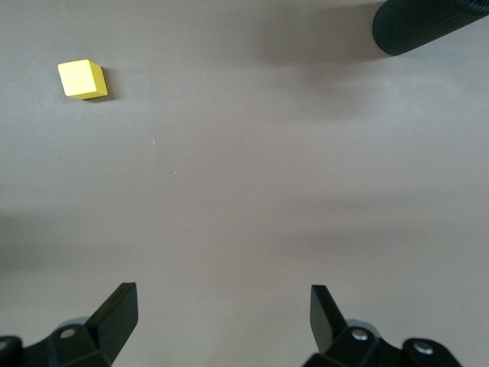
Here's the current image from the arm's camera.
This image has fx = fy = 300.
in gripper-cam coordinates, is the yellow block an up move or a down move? up
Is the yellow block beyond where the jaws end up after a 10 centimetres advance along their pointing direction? yep
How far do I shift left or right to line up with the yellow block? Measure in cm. left 24.3
